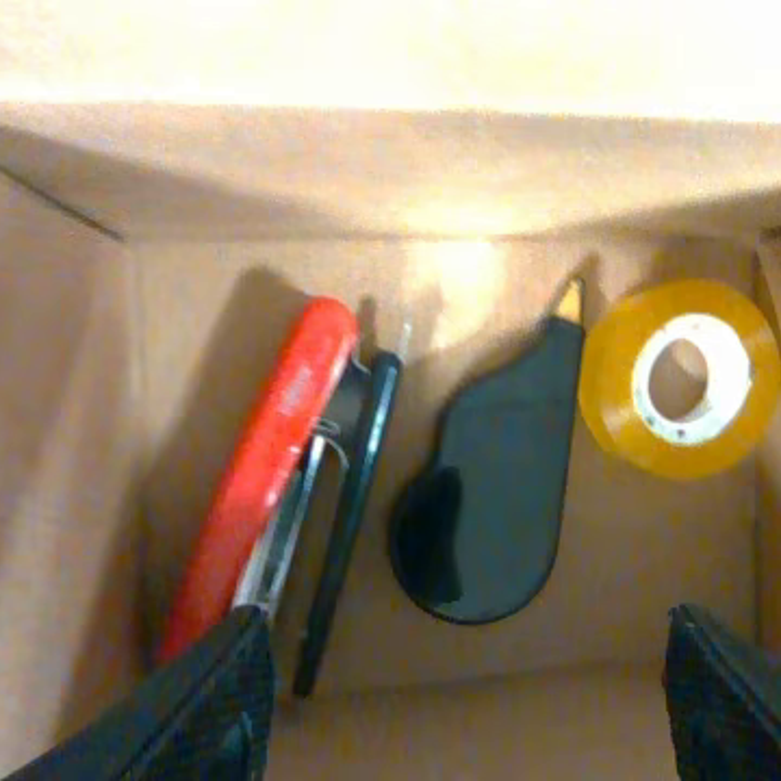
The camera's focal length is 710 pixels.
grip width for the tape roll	0.057 meters
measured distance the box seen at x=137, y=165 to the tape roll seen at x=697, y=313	0.143 meters
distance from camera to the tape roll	0.197 meters
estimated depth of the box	0.124 meters
